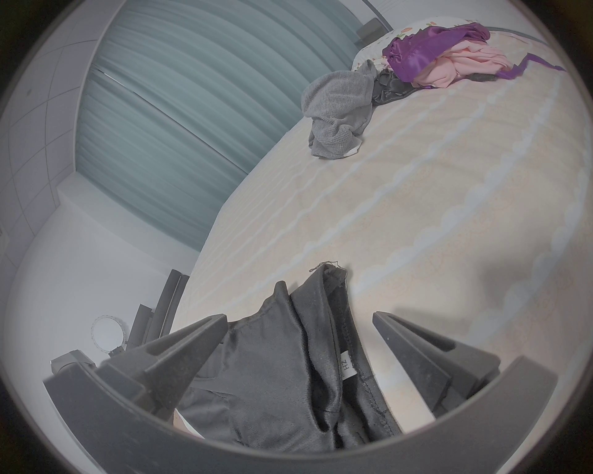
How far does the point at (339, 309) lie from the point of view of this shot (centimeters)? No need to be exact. 13 cm
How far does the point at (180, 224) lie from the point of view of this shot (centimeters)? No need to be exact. 196 cm
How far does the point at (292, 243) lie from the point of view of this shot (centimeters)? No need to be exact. 24 cm
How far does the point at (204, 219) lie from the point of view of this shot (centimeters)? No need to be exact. 195 cm
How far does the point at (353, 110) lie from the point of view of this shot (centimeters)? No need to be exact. 26 cm
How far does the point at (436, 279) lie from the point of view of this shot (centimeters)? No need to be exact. 9 cm
